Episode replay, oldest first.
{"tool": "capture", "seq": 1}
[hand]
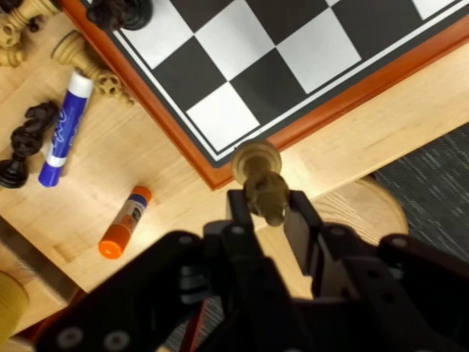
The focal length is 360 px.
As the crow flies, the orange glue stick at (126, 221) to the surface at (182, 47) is 141 millimetres.
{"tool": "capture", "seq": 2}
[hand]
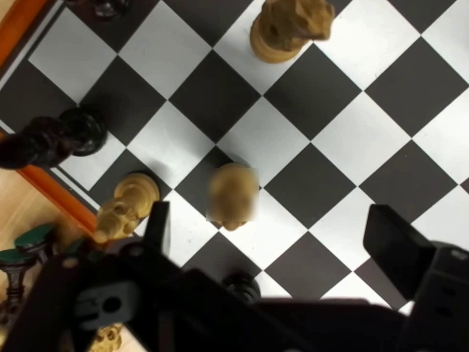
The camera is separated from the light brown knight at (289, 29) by 137 millimetres.
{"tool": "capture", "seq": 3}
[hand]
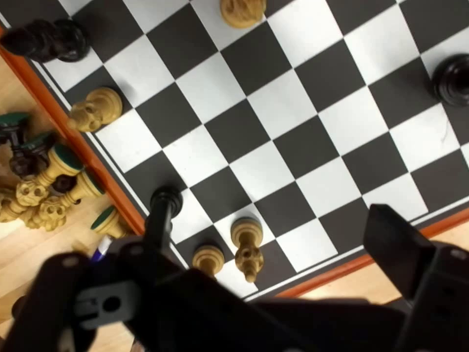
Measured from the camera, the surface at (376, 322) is 90 millimetres away.
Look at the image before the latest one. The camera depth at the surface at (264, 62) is 205 millimetres.
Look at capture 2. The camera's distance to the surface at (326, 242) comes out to 229 millimetres.
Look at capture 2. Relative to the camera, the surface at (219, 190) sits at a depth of 183 millimetres.
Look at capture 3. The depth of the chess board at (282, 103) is 277 millimetres.
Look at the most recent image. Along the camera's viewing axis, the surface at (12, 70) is 282 millimetres out.
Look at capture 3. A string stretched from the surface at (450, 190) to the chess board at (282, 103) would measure 154 millimetres.
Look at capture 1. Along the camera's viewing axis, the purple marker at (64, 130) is 290 millimetres out.
